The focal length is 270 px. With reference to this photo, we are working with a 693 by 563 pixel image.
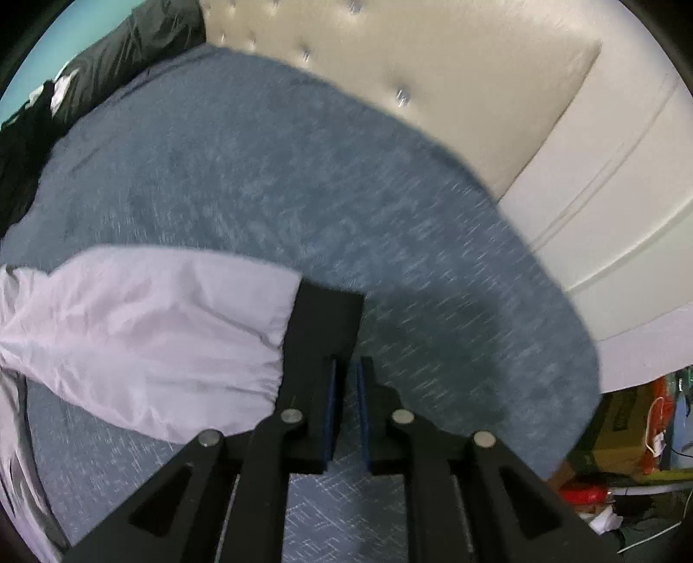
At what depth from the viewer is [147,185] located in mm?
207

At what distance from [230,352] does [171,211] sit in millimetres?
145

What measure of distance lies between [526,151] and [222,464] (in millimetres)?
280

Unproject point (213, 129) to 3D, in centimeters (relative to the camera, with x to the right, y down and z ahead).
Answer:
(-14.9, -19.2, 23.3)

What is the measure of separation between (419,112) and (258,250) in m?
0.218

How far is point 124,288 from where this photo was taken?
0.482ft

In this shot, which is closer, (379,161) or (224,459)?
(224,459)

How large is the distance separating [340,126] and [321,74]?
0.150 m

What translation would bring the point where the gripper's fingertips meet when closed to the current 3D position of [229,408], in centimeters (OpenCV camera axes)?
(-6.5, 2.6, 0.2)

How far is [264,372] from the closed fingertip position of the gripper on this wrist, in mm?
48

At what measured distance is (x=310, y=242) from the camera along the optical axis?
18.1 cm

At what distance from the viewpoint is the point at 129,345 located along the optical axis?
0.139 m

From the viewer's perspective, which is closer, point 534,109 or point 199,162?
point 534,109

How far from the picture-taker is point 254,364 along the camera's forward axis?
14.4cm

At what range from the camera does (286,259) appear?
17.7 cm

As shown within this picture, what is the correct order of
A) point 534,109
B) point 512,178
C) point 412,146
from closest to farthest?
1. point 534,109
2. point 512,178
3. point 412,146

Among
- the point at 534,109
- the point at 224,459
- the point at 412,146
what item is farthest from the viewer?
the point at 412,146

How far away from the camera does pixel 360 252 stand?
181 millimetres

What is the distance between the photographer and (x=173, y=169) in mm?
212

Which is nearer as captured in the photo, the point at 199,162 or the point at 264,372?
the point at 264,372

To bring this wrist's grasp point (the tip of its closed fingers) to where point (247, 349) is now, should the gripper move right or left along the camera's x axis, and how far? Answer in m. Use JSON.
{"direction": "left", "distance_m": 0.057}

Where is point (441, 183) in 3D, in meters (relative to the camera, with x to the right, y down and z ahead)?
(0.088, -0.102, 0.213)

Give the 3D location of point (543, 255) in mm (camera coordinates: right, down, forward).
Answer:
(201, -42, 209)

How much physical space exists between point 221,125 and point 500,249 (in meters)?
0.316

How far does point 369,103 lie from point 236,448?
0.345 m

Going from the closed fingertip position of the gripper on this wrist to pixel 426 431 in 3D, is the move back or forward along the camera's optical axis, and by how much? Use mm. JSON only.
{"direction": "back", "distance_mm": 57}

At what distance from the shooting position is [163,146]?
0.230 metres
